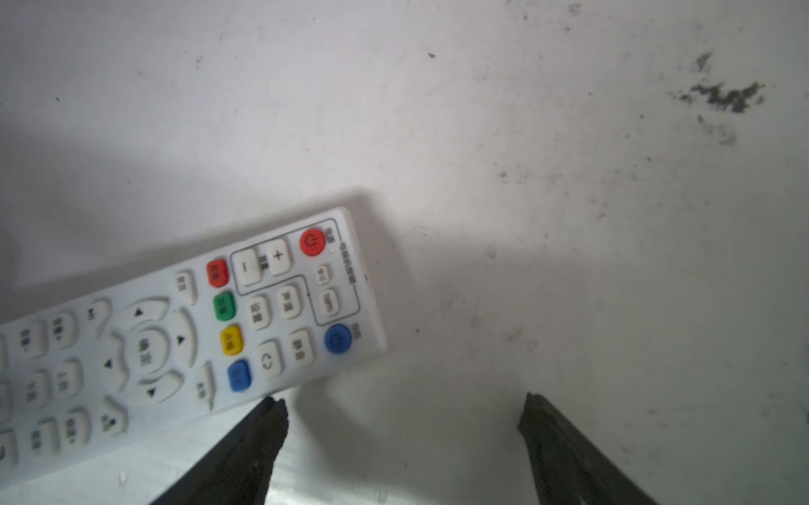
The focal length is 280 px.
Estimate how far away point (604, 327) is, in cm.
10.0
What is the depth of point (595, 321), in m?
0.10
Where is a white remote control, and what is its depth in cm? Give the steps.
Location: (254, 318)
Edges: (148, 274), (198, 417)
Apparent size = √((198 − 148)² + (417 − 274)²) = 151 px
Physical size ≈ 4.8 cm
Distance from the camera = focal length × physical size / apparent size = 280 × 4.8 / 151 = 8.9 cm
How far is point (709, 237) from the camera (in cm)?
10.1
